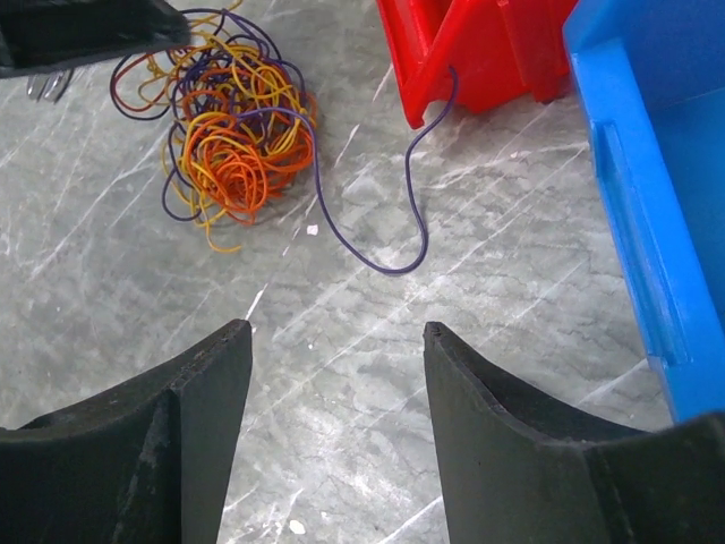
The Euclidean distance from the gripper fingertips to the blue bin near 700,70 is 6 inches.
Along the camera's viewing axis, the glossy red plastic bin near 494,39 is 7 inches out.
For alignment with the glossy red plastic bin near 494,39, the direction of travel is right.
